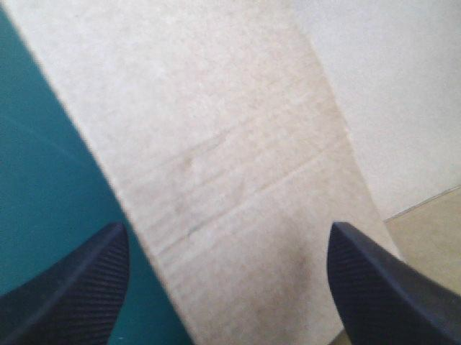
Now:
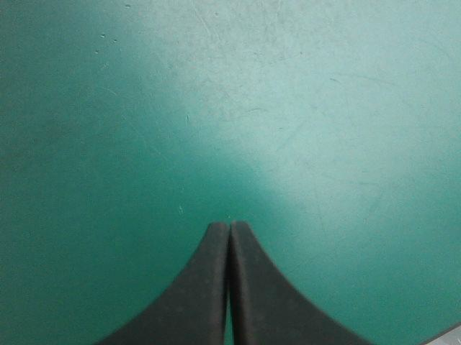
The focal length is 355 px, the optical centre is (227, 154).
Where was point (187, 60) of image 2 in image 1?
out of view
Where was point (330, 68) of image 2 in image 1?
out of view
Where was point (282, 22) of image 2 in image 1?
out of view
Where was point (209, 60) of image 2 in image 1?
out of view
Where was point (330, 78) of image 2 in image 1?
out of view
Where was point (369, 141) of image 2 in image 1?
out of view
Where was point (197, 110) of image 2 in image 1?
out of view
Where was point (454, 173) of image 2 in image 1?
out of view
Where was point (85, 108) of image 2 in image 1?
out of view
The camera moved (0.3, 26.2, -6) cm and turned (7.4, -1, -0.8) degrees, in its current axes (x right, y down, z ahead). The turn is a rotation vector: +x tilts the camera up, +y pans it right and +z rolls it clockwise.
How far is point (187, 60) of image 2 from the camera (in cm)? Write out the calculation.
Same point in image 1: out of view, so can't triangulate
Depth ≈ 26.1 cm
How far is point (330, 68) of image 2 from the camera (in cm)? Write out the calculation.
Same point in image 1: out of view, so can't triangulate
Depth ≈ 25.8 cm
